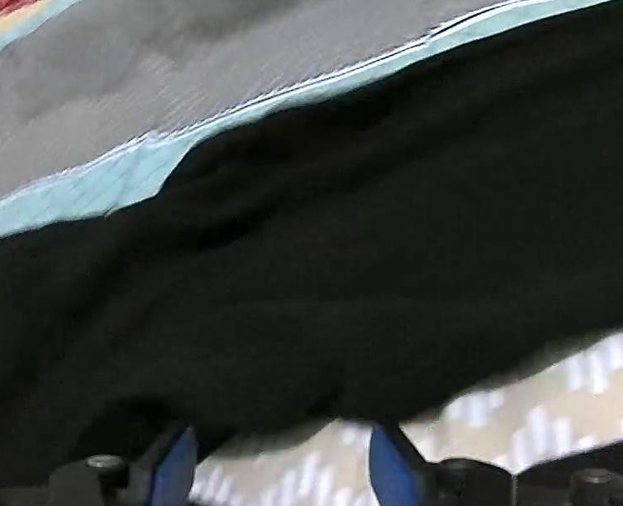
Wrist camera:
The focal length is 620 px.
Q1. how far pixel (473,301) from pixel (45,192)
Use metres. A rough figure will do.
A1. 0.43 meters.

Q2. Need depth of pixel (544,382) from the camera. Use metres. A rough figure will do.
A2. 0.20 meters.

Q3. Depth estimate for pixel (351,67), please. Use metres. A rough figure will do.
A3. 0.43 meters.

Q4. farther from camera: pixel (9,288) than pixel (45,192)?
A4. No.

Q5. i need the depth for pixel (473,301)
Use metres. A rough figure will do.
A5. 0.23 meters.

